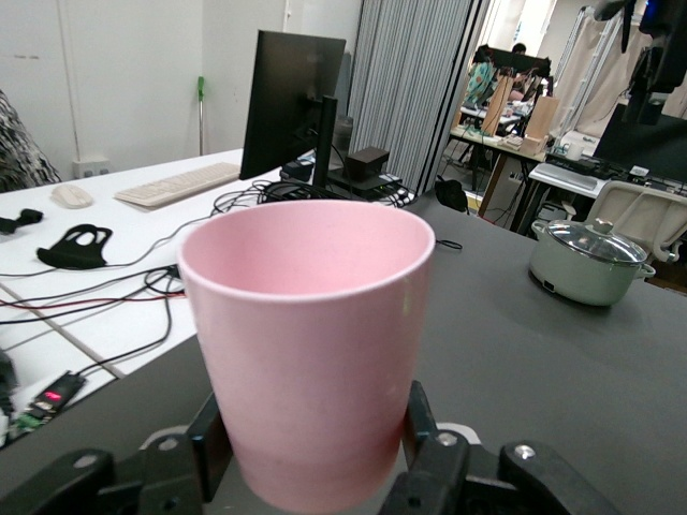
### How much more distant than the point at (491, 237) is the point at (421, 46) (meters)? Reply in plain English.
About 0.998 metres further away.

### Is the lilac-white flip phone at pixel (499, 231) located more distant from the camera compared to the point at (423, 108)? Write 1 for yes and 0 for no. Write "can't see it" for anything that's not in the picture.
can't see it

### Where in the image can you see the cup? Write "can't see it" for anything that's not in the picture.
(312, 323)

